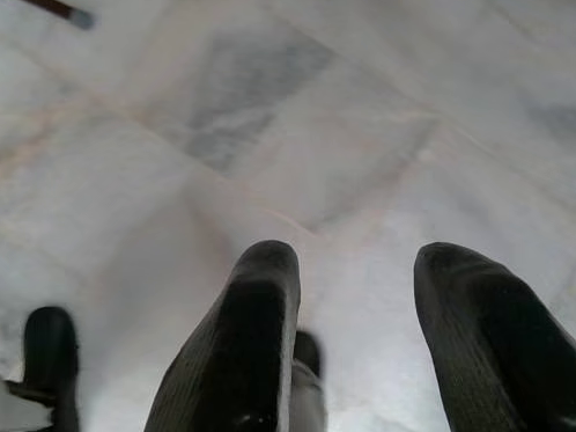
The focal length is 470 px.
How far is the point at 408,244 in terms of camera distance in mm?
655

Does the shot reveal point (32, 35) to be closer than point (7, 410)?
No

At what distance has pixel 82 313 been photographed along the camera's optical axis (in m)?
0.651

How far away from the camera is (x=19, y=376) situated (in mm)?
639

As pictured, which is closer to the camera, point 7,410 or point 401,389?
point 7,410

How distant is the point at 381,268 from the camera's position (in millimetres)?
651

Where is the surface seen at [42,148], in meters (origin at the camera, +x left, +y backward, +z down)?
(0.360, -0.684, -0.098)

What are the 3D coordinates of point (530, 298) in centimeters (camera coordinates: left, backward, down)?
(-3.9, -7.5, 1.3)

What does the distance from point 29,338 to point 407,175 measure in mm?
564

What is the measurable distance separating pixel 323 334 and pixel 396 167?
0.256 metres

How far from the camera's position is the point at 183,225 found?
66.5 cm

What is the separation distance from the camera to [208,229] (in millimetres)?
664

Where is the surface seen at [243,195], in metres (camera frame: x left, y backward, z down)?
(0.063, -0.669, -0.029)

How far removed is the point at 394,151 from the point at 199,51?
1.065ft

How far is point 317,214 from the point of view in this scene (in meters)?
0.664

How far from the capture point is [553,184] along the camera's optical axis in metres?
0.669

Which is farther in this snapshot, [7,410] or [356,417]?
[356,417]

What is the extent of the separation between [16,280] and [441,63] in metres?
0.694

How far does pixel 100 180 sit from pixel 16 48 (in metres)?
0.246

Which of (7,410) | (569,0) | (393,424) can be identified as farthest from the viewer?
(569,0)

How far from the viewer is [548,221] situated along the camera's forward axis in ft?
2.164

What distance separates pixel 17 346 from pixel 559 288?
2.485 ft

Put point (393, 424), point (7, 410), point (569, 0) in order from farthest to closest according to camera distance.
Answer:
point (569, 0) > point (393, 424) > point (7, 410)
